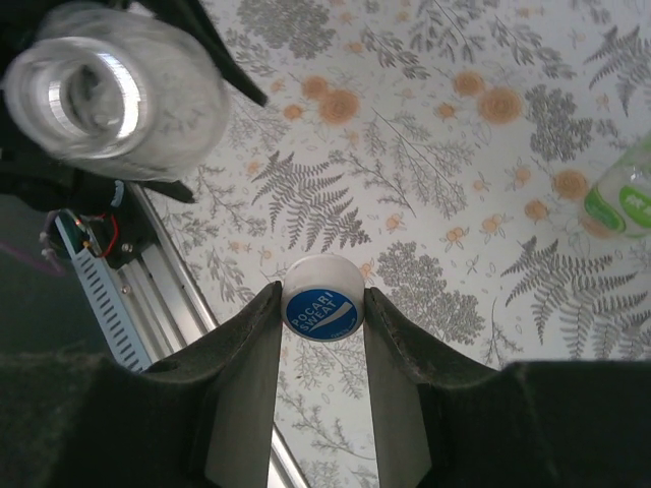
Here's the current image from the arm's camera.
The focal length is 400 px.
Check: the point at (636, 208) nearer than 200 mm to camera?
no

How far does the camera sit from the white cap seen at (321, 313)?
137 mm

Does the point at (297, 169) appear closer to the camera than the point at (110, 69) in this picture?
no

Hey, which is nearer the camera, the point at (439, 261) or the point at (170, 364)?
the point at (170, 364)

